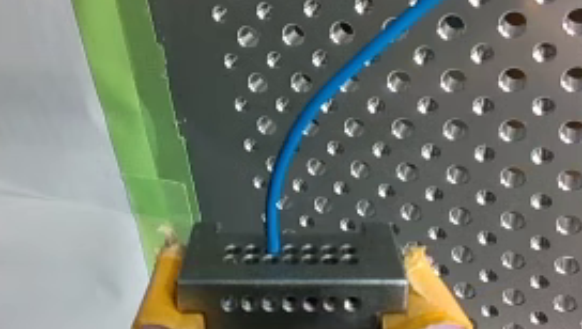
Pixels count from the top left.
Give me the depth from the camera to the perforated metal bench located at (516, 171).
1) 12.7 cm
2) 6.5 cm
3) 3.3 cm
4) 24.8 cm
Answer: 4) 24.8 cm
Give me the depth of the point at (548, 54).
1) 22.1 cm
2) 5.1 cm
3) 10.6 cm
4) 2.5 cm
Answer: 1) 22.1 cm
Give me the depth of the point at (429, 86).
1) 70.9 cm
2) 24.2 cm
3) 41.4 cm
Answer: 2) 24.2 cm
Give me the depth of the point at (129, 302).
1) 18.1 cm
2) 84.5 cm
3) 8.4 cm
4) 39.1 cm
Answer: 4) 39.1 cm
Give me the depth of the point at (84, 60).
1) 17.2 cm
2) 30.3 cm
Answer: 2) 30.3 cm
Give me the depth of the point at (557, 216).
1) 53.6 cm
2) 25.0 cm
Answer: 2) 25.0 cm
